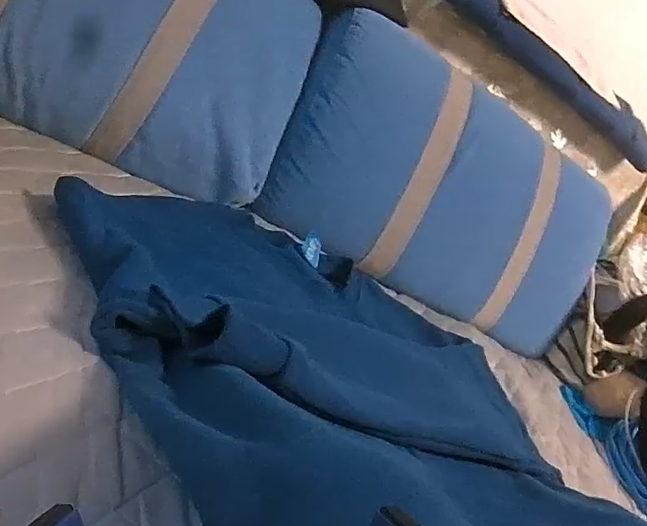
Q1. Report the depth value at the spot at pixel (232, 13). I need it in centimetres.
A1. Roughly 66.5 cm

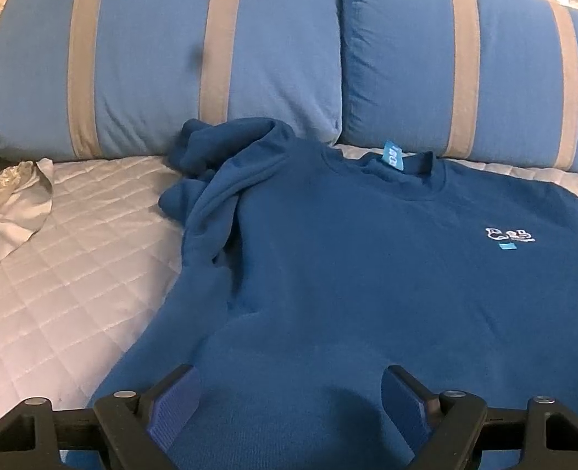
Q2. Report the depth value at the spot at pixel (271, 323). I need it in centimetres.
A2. Roughly 23.7 cm

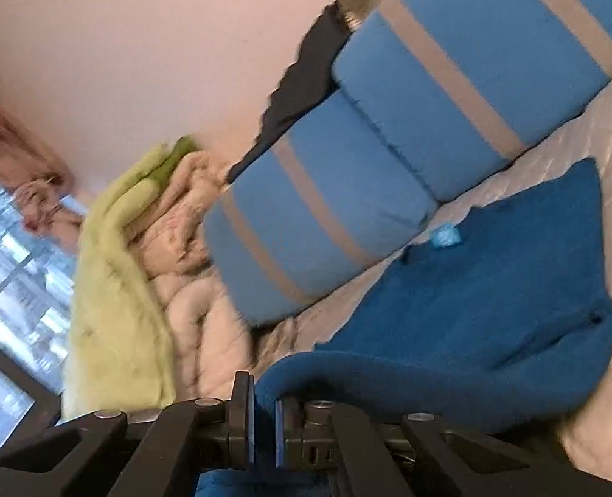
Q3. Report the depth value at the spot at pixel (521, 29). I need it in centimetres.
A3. Roughly 52.4 cm

